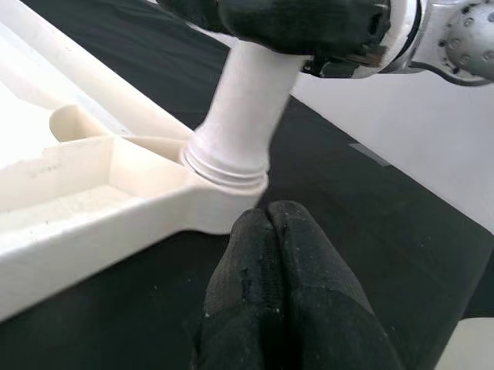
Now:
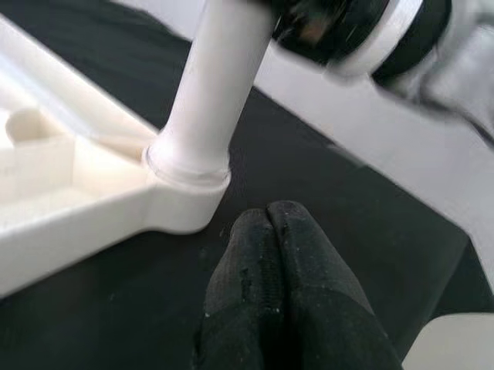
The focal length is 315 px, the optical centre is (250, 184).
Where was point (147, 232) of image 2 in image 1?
[184, 232]
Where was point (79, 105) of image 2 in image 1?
[113, 103]
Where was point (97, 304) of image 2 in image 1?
[138, 304]
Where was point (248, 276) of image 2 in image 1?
on the gripper
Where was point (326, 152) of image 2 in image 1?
[352, 151]
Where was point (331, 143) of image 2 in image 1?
[355, 142]
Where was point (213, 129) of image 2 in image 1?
[253, 131]
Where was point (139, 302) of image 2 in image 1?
[177, 303]
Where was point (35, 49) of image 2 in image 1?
[70, 47]
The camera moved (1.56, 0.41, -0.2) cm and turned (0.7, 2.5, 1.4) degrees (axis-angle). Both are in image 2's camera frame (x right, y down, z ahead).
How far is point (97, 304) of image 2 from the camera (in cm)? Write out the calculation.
In image 1: (138, 304)
Lens distortion: small
Without the rotation = (138, 304) rotated by (-0.7, -2.5, -1.4) degrees = (125, 313)
Disparity in x = 125 - 97 = 28 px
Pixels from centre = 125 - 250 = -125 px
Depth = (focal length · move right - pixels from centre · move ahead) / disparity = (315 · 1.56 - (-125) · (-0.2)) / 28 = (491.4 - 25) / 28 = 466.4 / 28 = 16.7 cm
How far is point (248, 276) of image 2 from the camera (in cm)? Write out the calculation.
In image 1: it moves with the camera, so can't triangulate
Estimated depth ≈ 6.4 cm
